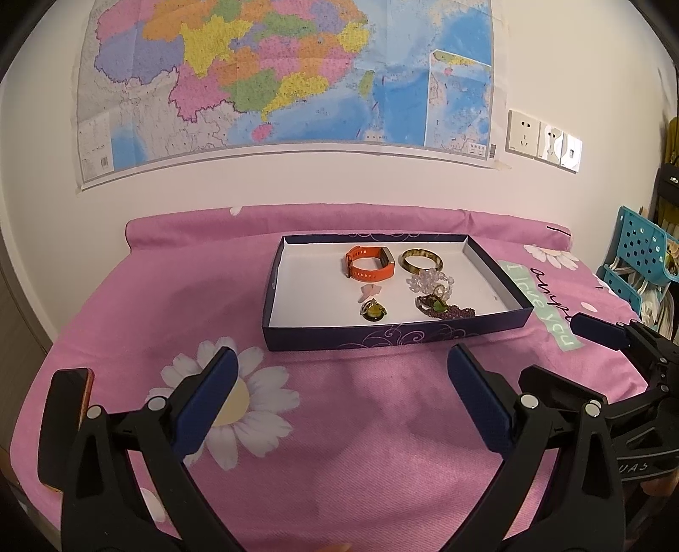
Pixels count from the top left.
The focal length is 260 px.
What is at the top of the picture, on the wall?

It is a large, colorful map.

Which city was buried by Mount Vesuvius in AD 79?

Pompeii was buried when Mount Vesuvius erupted in AD 79.

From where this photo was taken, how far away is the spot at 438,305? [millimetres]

About 284 mm

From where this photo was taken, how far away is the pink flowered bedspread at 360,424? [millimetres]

About 177 mm

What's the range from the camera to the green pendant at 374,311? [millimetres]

About 274 mm

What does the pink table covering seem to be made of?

It seems to be made of fabric.

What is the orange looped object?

It looks like a wristband or watch with an orange strap.

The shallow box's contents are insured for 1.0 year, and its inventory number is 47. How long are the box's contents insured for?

1.0 year

